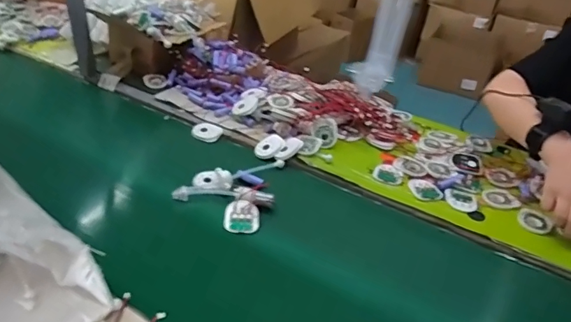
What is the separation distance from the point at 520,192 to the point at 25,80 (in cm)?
119.0

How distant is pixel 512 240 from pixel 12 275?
722 millimetres

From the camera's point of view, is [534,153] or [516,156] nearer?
[534,153]

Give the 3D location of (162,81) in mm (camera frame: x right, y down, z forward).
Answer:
(-305, -197, 1098)

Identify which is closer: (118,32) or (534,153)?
(534,153)

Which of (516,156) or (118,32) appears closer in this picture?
(516,156)

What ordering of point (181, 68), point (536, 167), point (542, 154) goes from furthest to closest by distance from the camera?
1. point (181, 68)
2. point (536, 167)
3. point (542, 154)

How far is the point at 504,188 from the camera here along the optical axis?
2.714 feet

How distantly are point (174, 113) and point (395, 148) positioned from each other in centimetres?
48.9

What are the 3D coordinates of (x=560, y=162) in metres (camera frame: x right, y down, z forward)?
(0.430, 0.003, 0.725)

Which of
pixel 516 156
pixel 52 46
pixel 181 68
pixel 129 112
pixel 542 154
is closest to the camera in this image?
pixel 542 154

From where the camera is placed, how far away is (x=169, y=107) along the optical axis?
3.332 ft

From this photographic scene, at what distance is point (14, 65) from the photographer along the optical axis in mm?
1274

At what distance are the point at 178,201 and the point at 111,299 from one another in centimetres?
24.0

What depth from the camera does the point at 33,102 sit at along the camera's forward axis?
1.192m

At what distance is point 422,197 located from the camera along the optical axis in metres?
0.778

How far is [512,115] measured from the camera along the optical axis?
84.6 cm

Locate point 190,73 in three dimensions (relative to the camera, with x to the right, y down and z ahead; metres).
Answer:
(-0.229, -0.210, 1.075)

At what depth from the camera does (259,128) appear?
933mm

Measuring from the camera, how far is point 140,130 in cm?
143.3

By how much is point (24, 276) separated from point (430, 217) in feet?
2.022

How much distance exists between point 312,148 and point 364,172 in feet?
0.367

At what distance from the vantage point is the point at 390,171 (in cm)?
84.0
